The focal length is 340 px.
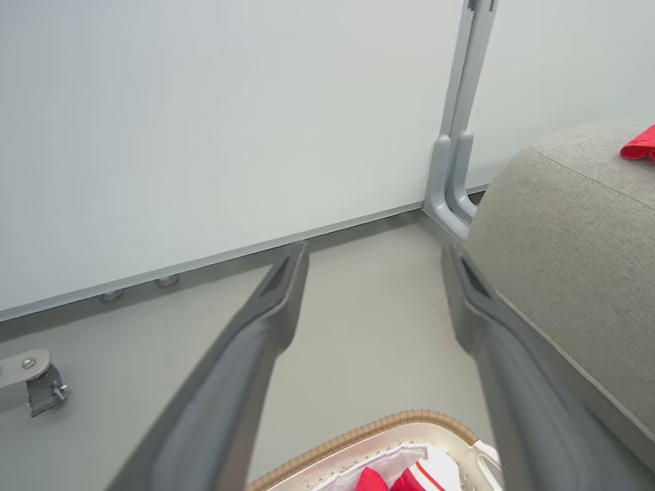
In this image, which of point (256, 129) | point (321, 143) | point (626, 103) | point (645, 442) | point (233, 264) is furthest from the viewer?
point (626, 103)

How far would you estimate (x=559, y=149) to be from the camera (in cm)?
40.5

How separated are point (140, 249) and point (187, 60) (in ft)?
0.977

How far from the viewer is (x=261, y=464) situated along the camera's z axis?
0.436 m

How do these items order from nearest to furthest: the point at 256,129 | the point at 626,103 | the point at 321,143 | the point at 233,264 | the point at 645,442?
the point at 645,442
the point at 256,129
the point at 321,143
the point at 233,264
the point at 626,103

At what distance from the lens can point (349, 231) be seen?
0.803 m

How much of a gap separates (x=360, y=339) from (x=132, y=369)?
1.175ft

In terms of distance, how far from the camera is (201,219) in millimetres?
572

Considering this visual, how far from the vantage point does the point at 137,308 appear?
635mm

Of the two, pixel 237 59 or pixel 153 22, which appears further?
pixel 237 59

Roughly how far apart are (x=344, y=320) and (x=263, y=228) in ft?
0.741

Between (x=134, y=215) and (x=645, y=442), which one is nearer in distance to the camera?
(x=645, y=442)

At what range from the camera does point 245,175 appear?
55.6 centimetres

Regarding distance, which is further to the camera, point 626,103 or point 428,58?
point 626,103

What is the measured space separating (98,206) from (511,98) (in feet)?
2.651

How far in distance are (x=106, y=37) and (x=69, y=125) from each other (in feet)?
0.384

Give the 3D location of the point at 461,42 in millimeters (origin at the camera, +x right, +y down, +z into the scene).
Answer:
(244, -372, 568)

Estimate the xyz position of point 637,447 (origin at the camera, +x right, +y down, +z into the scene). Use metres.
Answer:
(0.381, 0.252, 0.361)

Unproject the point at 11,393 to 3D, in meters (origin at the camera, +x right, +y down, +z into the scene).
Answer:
(-0.458, 0.215, 0.515)

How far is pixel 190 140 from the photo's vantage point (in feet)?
1.602

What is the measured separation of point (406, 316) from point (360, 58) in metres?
0.448

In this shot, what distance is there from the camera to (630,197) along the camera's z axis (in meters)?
0.323

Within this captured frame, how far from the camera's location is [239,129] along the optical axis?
50.6 cm
